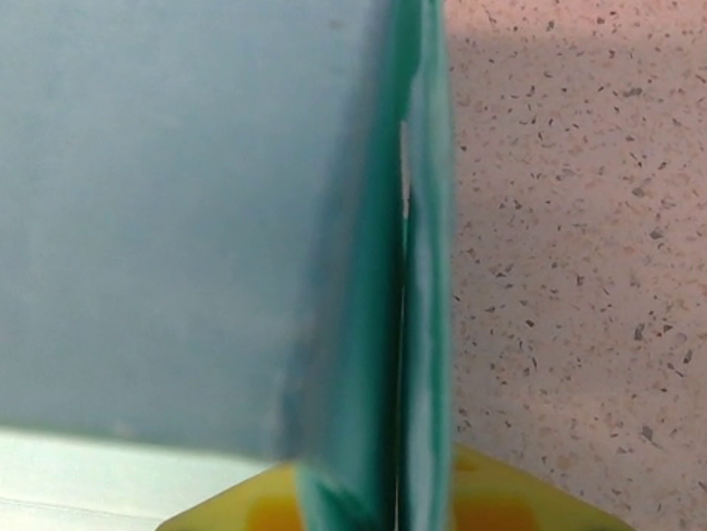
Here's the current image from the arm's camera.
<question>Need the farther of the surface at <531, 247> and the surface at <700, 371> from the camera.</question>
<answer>The surface at <531, 247></answer>
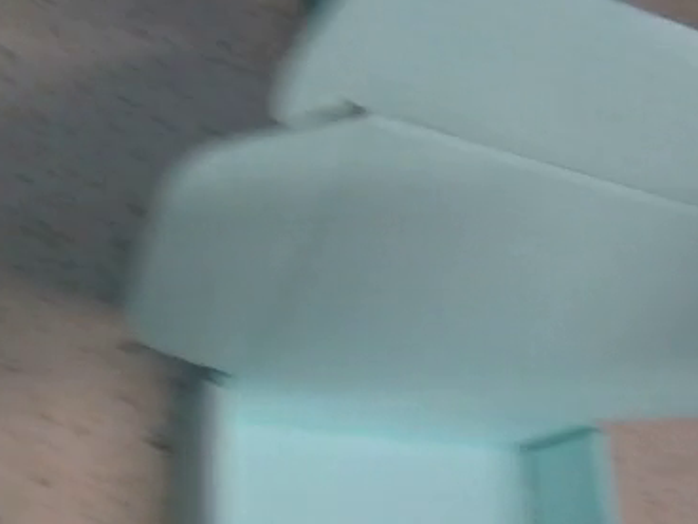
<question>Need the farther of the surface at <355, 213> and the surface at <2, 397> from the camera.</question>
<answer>The surface at <2, 397></answer>
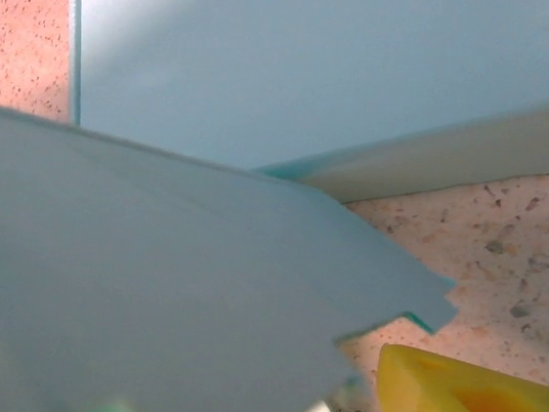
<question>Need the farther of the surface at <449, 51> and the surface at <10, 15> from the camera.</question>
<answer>The surface at <10, 15></answer>
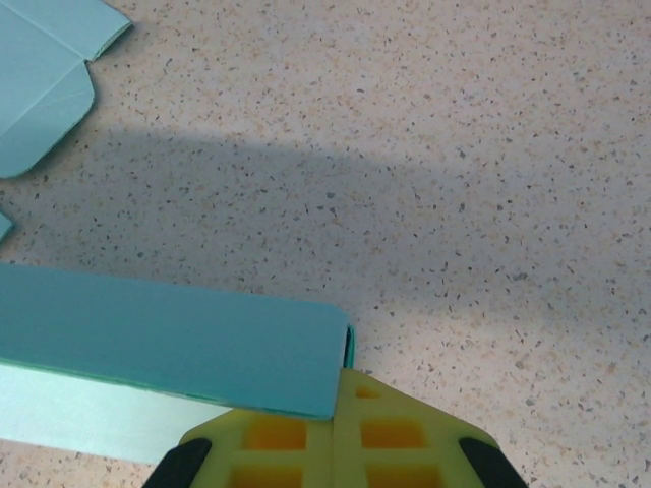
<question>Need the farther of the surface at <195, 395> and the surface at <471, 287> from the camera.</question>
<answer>The surface at <471, 287></answer>
